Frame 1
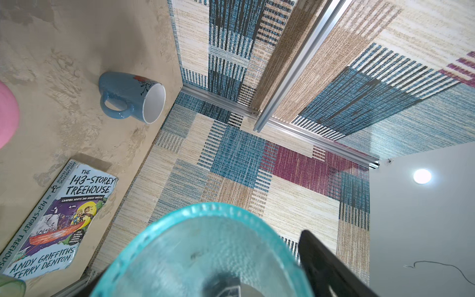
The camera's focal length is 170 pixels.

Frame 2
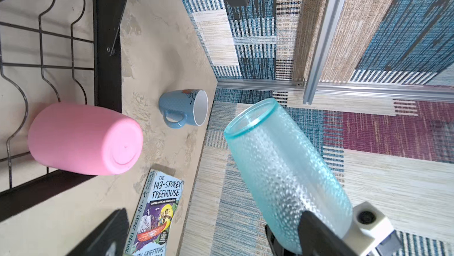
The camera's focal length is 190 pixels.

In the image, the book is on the left.
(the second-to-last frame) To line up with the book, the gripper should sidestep left.
